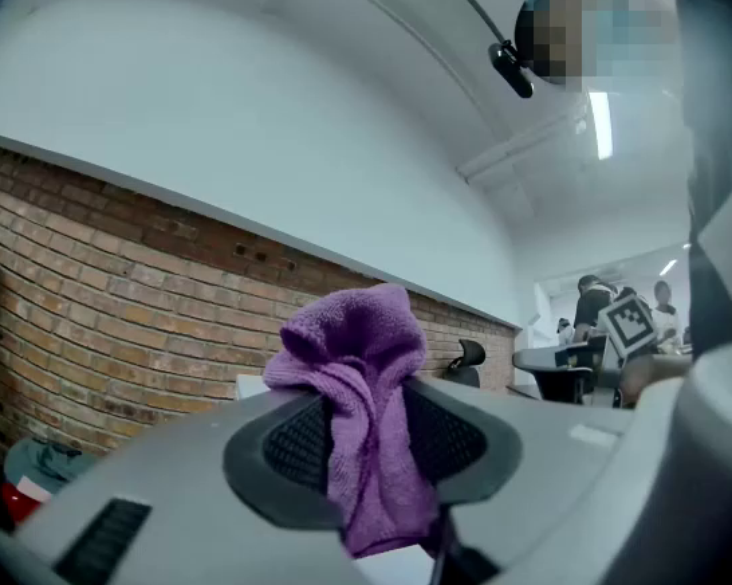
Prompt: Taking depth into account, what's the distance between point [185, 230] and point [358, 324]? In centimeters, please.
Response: Best guess: 74.9 centimeters.

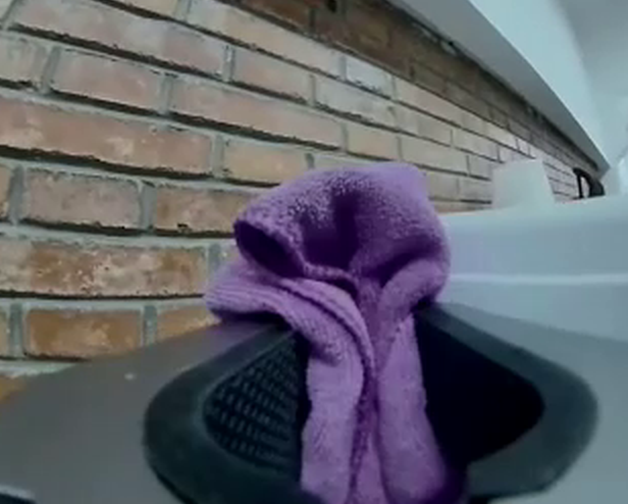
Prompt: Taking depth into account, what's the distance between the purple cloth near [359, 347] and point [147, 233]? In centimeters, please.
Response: Best guess: 26.2 centimeters.

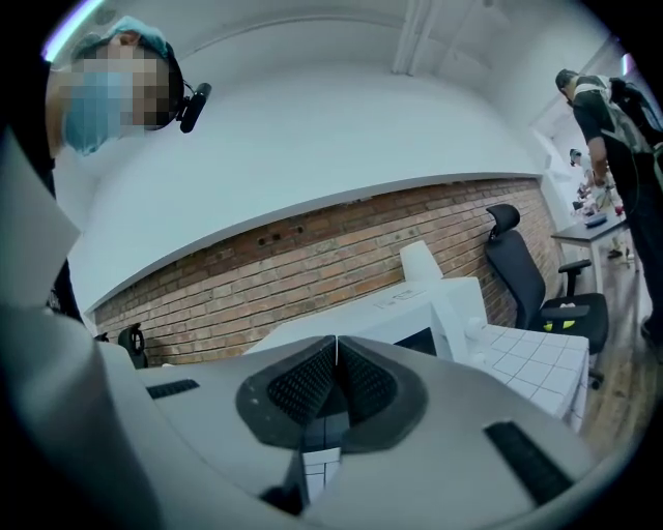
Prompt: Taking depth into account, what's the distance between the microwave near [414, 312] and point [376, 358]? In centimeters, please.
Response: Best guess: 16.5 centimeters.

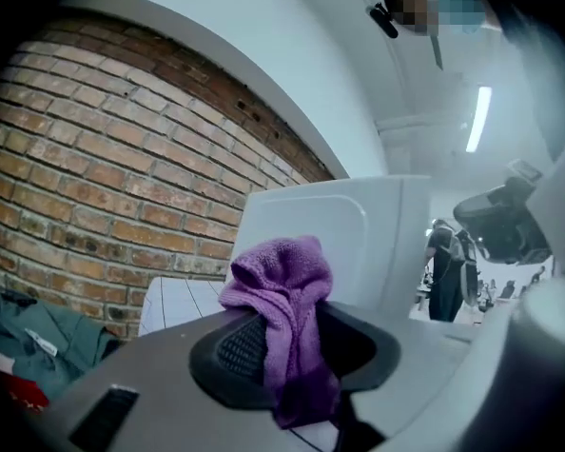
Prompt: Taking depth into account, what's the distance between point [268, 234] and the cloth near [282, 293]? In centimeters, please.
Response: Best guess: 13.6 centimeters.

